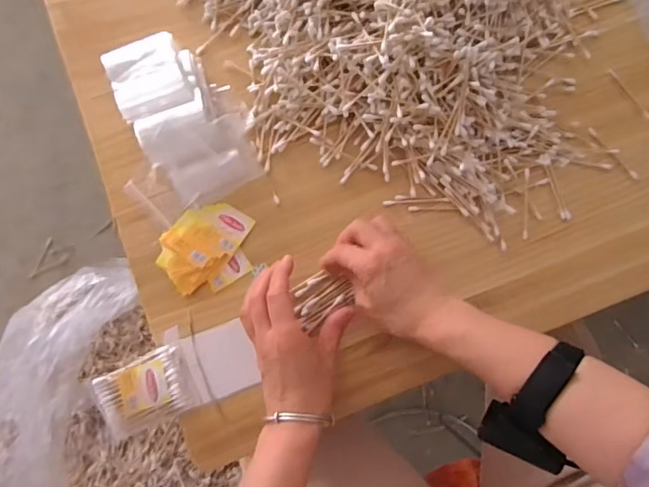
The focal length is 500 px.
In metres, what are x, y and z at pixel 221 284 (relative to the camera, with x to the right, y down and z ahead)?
(-0.094, 0.038, 0.471)

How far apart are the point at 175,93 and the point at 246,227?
136 millimetres

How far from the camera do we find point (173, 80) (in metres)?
0.477

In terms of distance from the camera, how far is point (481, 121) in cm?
46.9

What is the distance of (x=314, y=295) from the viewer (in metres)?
0.467

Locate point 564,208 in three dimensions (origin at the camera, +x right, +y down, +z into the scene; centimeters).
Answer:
(23.0, -3.4, 46.0)

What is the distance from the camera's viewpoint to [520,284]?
446mm

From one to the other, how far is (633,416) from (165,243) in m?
0.395

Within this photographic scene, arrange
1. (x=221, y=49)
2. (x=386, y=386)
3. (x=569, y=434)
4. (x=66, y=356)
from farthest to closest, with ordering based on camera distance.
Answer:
(x=66, y=356), (x=221, y=49), (x=386, y=386), (x=569, y=434)

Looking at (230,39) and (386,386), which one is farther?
(230,39)

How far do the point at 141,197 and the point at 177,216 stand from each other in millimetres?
37

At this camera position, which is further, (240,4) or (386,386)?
(240,4)

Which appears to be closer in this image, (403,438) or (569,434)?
(569,434)

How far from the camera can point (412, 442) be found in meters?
0.856

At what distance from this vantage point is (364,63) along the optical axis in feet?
1.513

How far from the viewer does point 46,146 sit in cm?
103.2

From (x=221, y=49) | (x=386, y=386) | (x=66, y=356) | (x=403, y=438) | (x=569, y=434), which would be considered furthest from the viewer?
(x=403, y=438)

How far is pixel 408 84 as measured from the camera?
45.6 cm

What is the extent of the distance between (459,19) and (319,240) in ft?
0.813

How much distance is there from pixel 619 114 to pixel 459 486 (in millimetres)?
402

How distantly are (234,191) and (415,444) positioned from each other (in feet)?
1.978

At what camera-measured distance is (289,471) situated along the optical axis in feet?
1.208

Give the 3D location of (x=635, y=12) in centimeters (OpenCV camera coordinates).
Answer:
(31.3, -23.2, 47.9)
